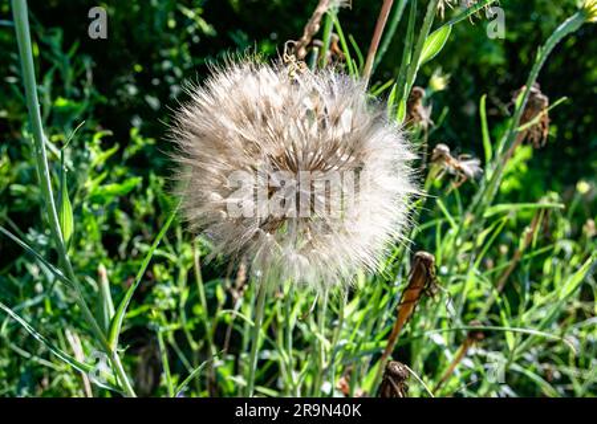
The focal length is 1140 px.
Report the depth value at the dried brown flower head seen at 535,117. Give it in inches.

I'd estimate 19.6 inches.

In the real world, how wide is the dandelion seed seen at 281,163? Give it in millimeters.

Just about 89 millimeters.

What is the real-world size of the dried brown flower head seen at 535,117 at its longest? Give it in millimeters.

Looks like 27 millimeters.

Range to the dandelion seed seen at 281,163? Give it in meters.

Somewhere near 0.399 meters.

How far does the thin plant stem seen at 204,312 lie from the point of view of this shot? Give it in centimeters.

55.7 centimeters from the camera.

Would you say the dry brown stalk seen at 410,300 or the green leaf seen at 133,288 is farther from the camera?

The dry brown stalk, I'd say.

